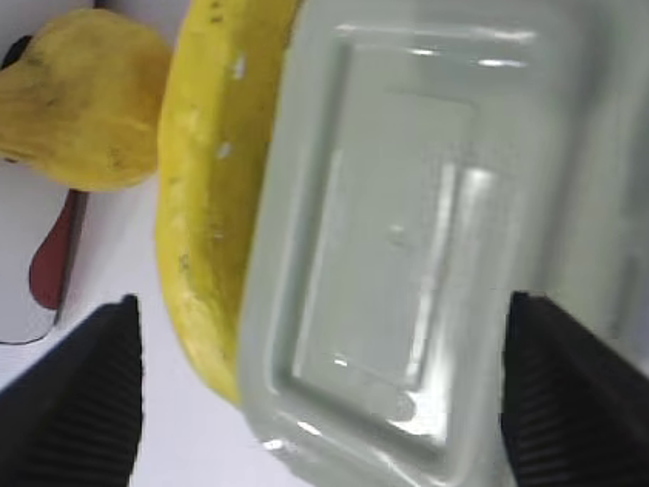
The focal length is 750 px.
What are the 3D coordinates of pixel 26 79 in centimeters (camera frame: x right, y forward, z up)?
(-10.9, 27.6, 6.0)

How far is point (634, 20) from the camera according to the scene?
0.146m

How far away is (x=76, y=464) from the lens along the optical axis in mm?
93

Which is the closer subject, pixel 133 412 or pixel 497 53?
pixel 133 412

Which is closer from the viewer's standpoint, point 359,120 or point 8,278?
point 359,120

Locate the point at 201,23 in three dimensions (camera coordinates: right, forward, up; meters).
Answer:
(-0.043, 0.261, 0.077)

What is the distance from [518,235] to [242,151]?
134mm

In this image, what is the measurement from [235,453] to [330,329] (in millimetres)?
134

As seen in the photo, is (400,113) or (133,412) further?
(400,113)

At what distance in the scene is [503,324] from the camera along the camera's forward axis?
165 millimetres

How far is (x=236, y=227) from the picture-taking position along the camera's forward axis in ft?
0.892

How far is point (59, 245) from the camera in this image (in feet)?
1.193

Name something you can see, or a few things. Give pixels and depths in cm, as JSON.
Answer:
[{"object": "pear", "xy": [67, 100], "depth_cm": 27.8}, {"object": "lunch box", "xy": [447, 230], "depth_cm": 17.3}, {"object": "banana", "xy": [222, 124], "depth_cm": 26.3}]

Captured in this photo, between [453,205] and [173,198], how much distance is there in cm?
12.8

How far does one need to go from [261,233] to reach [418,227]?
5.4 cm

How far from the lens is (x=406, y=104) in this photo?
17.8cm

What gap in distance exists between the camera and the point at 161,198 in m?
0.274

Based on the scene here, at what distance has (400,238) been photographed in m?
0.181
